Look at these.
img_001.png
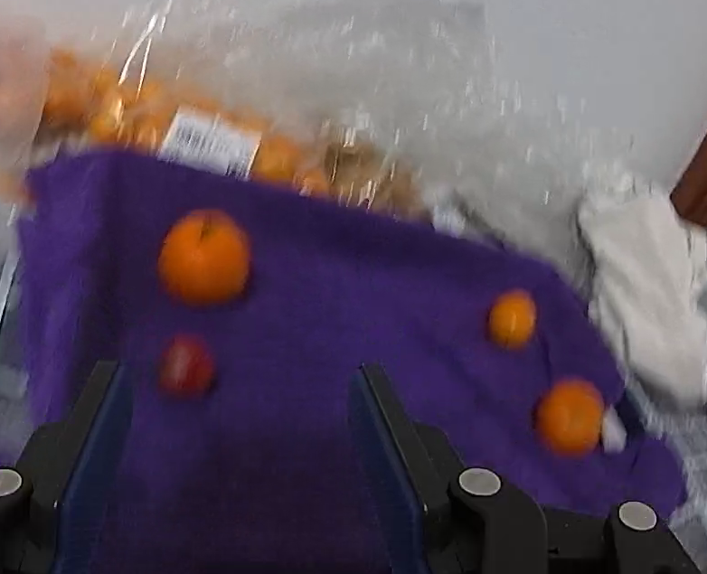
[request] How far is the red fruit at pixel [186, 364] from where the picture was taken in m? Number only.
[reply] 0.206
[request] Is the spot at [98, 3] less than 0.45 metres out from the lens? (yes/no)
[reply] Yes
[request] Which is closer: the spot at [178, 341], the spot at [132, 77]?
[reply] spot at [178, 341]
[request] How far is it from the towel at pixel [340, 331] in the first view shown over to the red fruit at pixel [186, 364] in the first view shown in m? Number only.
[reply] 0.103
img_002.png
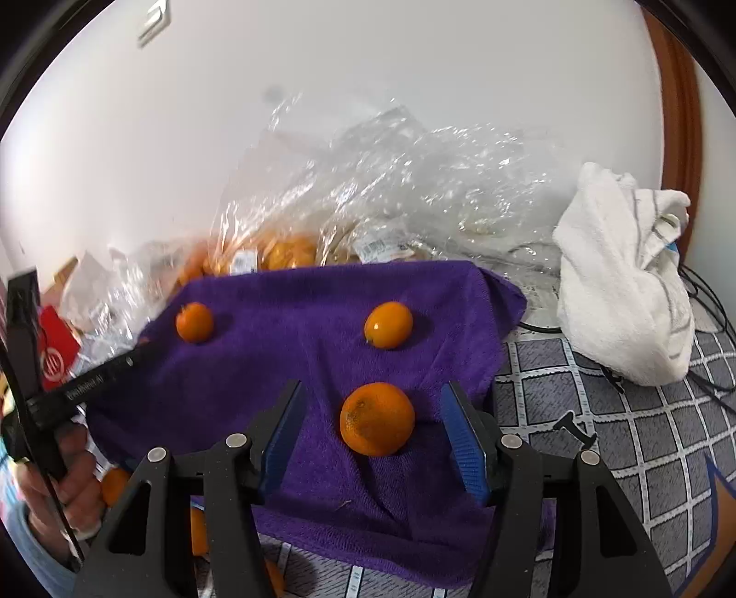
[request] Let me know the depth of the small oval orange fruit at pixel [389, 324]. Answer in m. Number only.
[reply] 0.194
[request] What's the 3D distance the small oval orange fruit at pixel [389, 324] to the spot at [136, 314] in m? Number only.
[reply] 0.359
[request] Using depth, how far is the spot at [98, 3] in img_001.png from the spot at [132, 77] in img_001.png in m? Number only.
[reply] 0.084
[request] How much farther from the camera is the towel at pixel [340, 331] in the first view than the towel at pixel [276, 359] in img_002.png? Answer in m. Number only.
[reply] 0.073
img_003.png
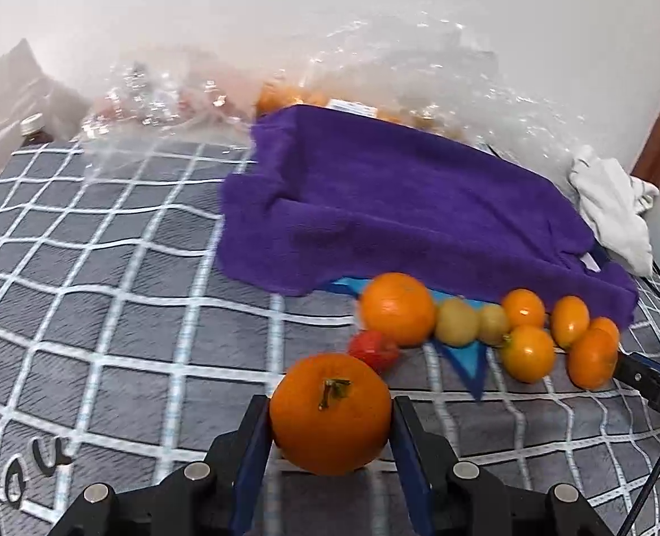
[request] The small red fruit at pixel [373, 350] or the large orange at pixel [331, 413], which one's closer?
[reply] large orange
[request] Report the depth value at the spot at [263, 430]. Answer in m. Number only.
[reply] 0.092
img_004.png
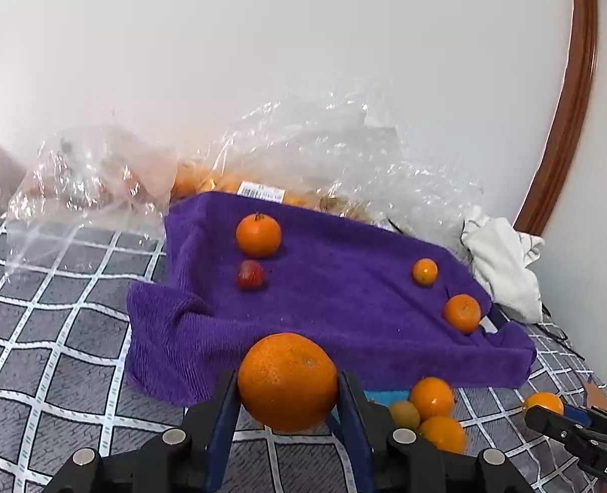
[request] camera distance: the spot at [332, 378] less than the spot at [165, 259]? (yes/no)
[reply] Yes
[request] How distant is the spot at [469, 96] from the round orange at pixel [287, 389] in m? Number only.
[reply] 0.612
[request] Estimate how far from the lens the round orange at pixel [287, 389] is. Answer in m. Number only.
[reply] 0.093
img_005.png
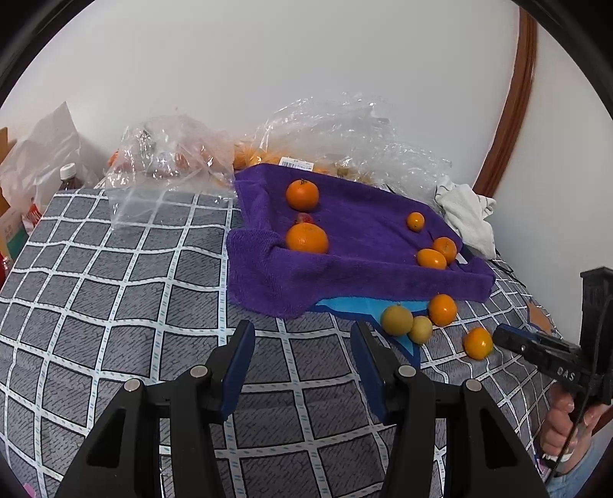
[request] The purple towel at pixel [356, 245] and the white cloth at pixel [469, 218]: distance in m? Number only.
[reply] 0.317
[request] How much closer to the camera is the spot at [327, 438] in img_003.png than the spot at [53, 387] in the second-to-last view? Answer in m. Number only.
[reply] 0.021
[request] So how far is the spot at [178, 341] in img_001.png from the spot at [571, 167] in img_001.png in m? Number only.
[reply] 0.406
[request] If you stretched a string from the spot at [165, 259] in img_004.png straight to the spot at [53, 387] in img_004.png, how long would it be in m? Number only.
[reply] 0.142
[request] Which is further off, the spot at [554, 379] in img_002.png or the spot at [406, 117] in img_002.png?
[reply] spot at [406, 117] in img_002.png
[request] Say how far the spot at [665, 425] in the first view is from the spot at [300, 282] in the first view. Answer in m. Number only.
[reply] 0.321
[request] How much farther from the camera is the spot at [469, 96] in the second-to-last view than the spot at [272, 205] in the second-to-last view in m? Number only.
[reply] 0.145
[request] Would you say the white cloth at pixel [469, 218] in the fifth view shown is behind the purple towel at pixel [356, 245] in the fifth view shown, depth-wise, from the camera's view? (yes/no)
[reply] Yes
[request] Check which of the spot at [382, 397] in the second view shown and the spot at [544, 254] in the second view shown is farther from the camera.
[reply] spot at [544, 254] in the second view shown
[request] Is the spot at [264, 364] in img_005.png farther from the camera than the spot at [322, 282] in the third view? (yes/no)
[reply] No
